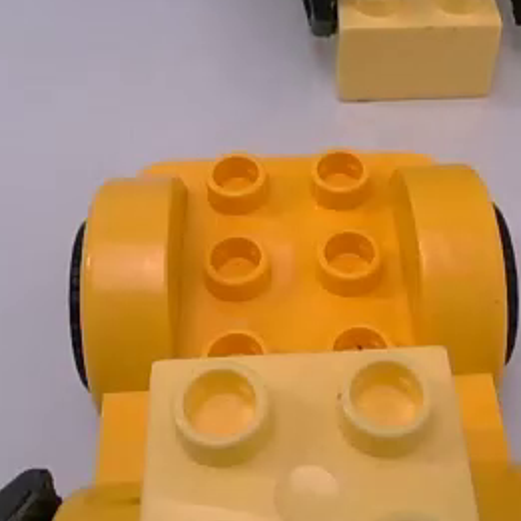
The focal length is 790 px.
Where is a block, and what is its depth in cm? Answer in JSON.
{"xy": [420, 22], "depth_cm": 15.4}
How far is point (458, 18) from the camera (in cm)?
15.4
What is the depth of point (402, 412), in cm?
8.0
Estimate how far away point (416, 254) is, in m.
0.104
